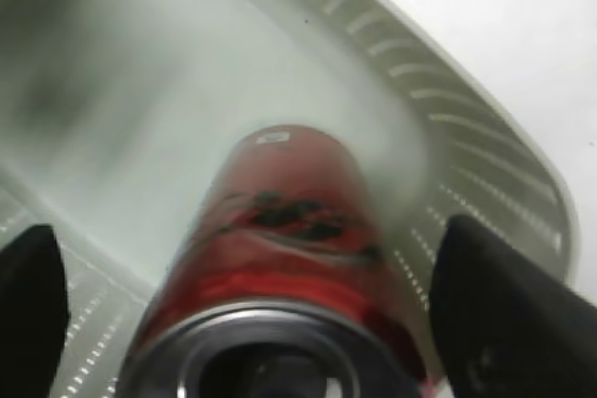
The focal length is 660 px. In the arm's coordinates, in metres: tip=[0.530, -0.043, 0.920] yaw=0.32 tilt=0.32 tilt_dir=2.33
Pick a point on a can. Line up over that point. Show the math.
Can: pixel (273, 370)
Spot straight below the gripper: (250, 276)
Error right in the image ≈ 0.006 m
Error up in the image ≈ -0.006 m
Image right, in the arm's axes = (cos(yaw), sin(yaw)) = (cos(0.32), sin(0.32)) = (0.949, 0.315)
Image up, in the arm's axes = (-sin(yaw), cos(yaw)) = (-0.315, 0.949)
Move = error right × image right + error up × image up = 0.006 × (0.949, 0.315) + (-0.006) × (-0.315, 0.949) = (0.008, -0.004) m
New position = tip + move = (0.530, -0.043) + (0.008, -0.004) = (0.538, -0.047) m
Distance to move = √(0.008² + (-0.004)²) = 0.009 m
Lined up before the move (within 0.02 m)? 0.009 < 0.02, so yes
